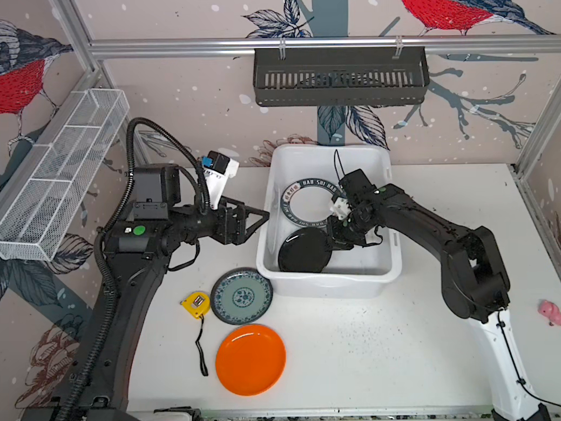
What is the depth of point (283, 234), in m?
1.07
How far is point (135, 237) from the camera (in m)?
0.52
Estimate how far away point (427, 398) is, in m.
0.81
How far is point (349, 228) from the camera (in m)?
0.89
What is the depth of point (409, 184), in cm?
120.3
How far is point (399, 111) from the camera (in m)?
1.13
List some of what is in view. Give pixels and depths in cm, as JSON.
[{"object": "pink toy pig", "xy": [550, 311], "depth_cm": 90.5}, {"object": "orange plastic plate", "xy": [250, 360], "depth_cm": 84.8}]
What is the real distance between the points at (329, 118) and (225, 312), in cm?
60.5
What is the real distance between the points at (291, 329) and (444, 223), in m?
0.45
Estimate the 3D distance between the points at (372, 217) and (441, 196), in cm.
46.7
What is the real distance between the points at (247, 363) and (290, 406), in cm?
12.5
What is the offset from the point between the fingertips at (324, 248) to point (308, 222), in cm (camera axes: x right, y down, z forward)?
-4.3, -6.4, 6.7
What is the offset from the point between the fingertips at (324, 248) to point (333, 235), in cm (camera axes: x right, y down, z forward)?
1.9, -4.3, -10.3
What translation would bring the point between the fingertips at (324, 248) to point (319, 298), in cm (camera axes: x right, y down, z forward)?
-1.2, 11.3, -5.5
